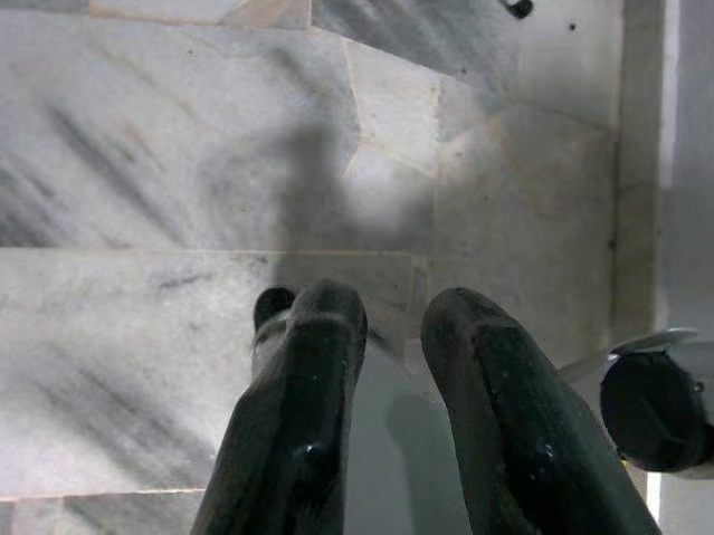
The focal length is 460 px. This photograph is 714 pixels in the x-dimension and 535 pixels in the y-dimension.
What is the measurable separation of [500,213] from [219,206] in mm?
393

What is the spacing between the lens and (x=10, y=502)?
57.0cm

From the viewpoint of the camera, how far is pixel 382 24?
0.633m

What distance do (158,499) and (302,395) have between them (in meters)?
0.655

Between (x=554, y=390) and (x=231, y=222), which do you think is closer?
(x=554, y=390)

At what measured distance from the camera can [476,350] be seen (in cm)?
7.1

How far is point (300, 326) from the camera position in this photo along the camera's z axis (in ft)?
0.245

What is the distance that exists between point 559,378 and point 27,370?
68.5cm

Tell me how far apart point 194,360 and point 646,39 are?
792mm

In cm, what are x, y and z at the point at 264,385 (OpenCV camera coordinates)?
(-1.3, 1.6, 6.4)

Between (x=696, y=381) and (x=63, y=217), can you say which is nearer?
(x=696, y=381)

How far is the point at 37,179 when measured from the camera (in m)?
0.567

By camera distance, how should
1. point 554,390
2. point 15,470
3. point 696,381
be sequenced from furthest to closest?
point 15,470, point 696,381, point 554,390

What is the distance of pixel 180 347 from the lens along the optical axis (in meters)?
0.607

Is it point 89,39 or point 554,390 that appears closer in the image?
point 554,390

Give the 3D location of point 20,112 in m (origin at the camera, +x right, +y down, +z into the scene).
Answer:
(-0.421, -0.194, 0.570)

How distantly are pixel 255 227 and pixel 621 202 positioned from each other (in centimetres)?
56.6

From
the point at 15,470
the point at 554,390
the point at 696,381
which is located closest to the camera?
the point at 554,390

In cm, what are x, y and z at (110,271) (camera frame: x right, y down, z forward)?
(-31.8, 0.5, 58.8)

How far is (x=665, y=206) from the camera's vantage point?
626mm

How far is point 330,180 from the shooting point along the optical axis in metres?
0.622

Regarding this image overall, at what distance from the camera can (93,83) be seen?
1.907 feet

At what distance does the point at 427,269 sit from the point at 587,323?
250 mm
